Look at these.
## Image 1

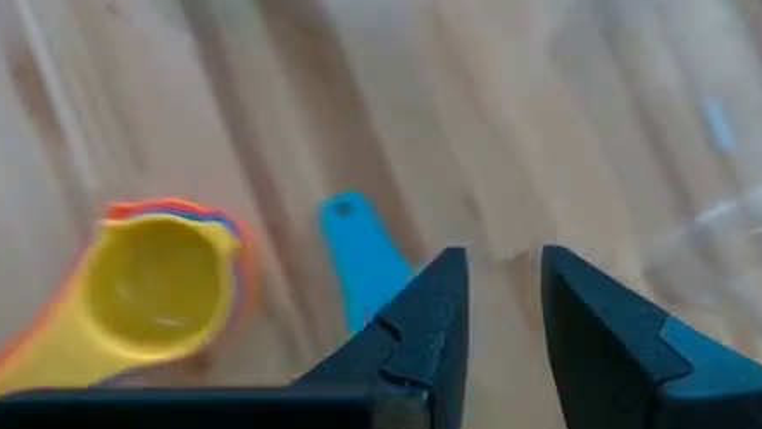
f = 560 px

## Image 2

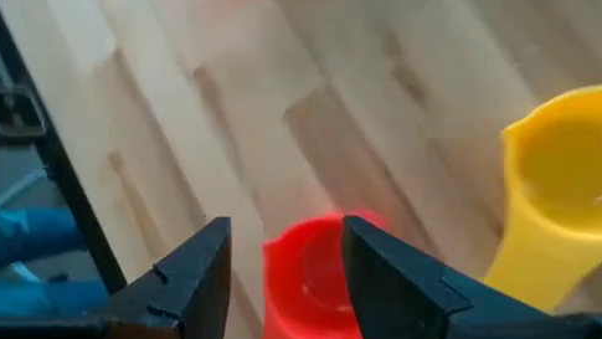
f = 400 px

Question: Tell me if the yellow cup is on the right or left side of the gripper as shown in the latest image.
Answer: right

